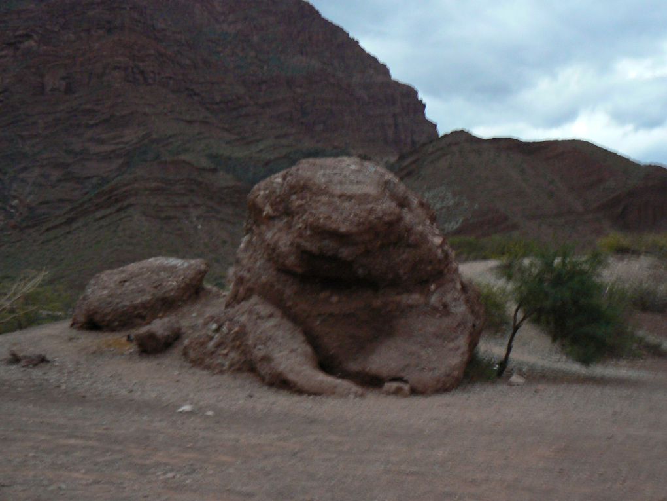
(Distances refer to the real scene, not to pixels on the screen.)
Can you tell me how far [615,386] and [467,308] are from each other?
2785mm

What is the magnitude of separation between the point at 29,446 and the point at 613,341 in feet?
32.8

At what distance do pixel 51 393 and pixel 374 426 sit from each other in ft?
13.5

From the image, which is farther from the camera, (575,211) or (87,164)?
(87,164)

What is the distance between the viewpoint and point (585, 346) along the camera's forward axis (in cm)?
1236

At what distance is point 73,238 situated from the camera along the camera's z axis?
46.3 m

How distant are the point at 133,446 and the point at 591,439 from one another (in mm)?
3988

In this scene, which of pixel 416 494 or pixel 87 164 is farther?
pixel 87 164

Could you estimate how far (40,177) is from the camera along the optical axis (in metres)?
60.0

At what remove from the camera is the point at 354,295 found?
1075 centimetres

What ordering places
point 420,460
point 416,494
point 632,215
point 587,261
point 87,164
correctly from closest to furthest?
point 416,494, point 420,460, point 587,261, point 632,215, point 87,164

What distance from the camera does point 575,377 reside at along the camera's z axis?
41.8 ft

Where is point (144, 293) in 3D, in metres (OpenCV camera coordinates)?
(-3.53, 0.81, 13.93)

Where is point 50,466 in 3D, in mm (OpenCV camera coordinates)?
(-1972, 1504, 5191)

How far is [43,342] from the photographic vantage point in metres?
12.8

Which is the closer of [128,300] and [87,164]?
[128,300]

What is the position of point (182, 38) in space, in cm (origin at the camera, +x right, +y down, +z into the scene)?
(-1547, -2168, 7644)

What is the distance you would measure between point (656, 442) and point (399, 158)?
60.4m

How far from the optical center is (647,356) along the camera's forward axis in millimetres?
17609

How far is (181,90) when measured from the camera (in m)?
70.1

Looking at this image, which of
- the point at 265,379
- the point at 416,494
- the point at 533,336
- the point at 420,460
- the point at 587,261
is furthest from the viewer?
the point at 533,336

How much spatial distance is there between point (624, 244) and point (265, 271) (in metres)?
22.2

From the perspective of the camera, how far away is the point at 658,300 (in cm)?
2270
